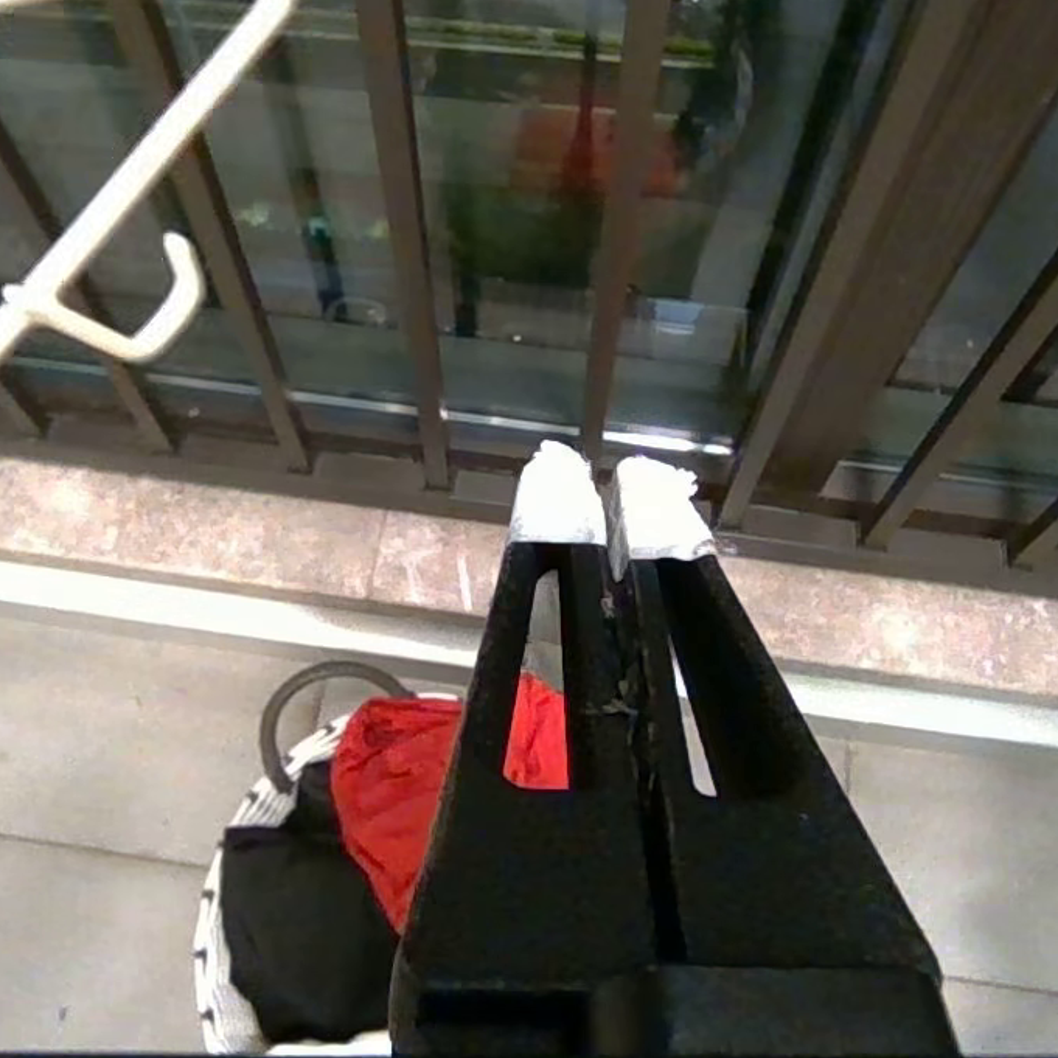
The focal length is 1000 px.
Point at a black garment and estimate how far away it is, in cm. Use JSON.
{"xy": [306, 928], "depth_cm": 75.6}
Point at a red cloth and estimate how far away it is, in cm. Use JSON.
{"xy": [396, 741], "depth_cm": 81.0}
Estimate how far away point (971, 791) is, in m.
1.101
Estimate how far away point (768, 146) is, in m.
0.569
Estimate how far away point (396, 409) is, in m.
0.887
